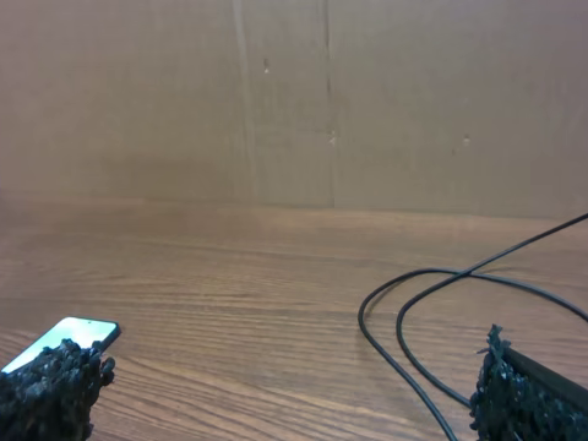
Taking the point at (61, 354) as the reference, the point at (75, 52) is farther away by 63.1 cm.
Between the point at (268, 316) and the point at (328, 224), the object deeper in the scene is the point at (328, 224).
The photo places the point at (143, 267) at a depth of 53.5 cm.
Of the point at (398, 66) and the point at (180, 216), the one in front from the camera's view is the point at (398, 66).
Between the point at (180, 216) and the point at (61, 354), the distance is 62.7 cm.
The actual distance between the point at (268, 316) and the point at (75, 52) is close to 62.5 cm.
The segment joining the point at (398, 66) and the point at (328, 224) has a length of 24.5 cm.
